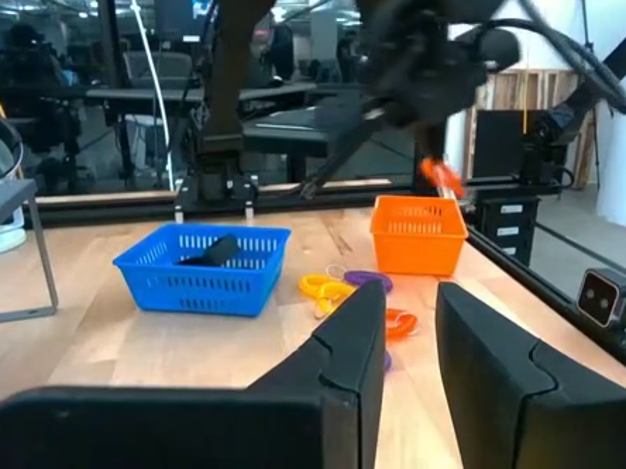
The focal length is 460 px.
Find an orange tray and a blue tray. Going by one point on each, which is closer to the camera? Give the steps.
Orange tray: pixel (433, 238), depth ~ 52.1 cm
Blue tray: pixel (210, 290), depth ~ 43.0 cm
Depths: 43.0 < 52.1
Closer: blue tray
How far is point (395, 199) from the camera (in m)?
0.650
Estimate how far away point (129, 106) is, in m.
1.195
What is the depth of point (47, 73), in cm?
249.1
